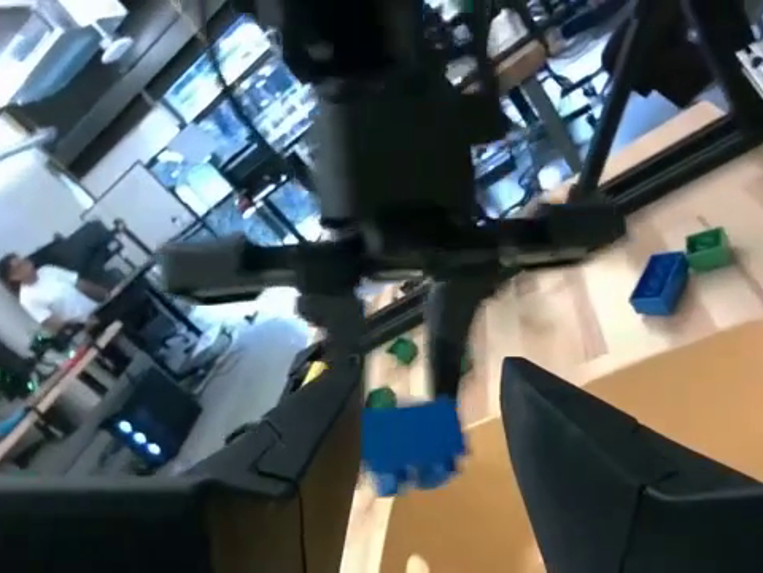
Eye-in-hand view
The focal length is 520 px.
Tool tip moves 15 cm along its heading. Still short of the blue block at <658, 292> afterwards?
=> yes
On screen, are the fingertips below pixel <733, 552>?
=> no
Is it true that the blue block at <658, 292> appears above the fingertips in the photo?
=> yes
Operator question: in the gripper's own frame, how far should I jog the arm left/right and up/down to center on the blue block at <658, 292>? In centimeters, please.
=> right: 24.1 cm; down: 10.9 cm
